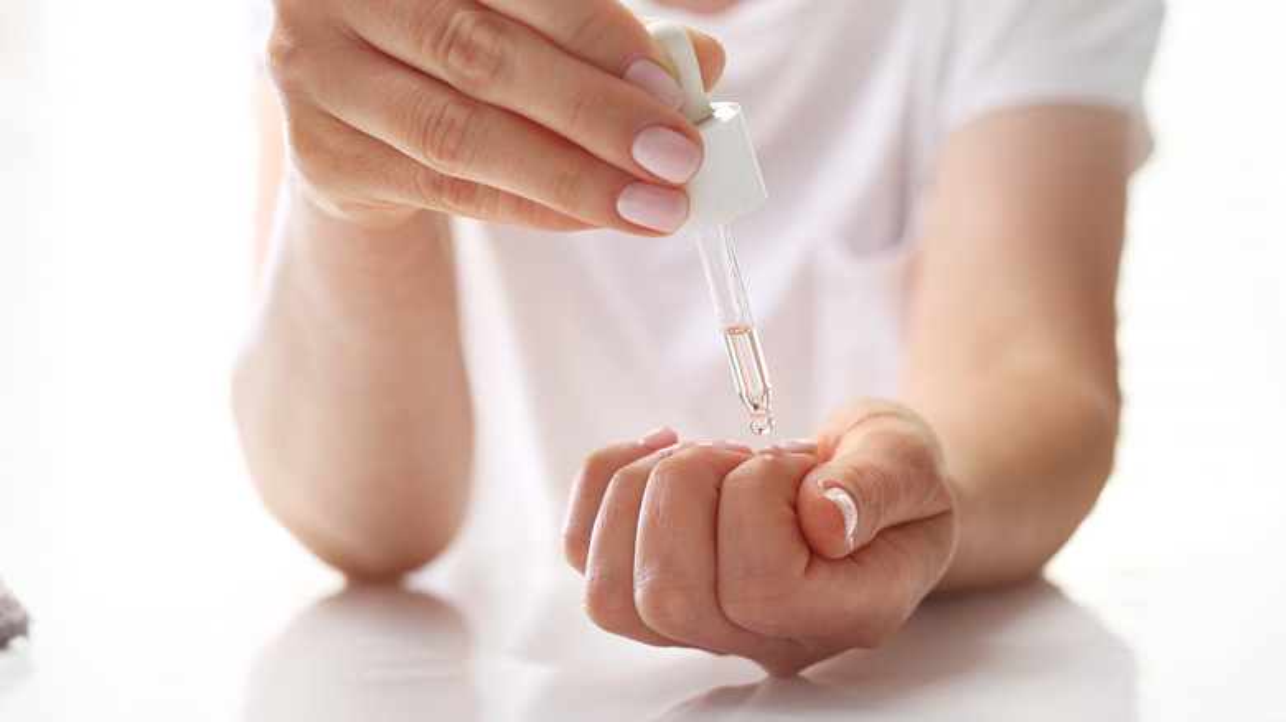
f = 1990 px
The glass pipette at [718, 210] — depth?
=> 19.2 inches
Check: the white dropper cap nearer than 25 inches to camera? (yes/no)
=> yes
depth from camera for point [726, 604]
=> 20.0 inches
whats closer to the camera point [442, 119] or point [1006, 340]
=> point [442, 119]
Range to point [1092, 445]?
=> 26.7 inches
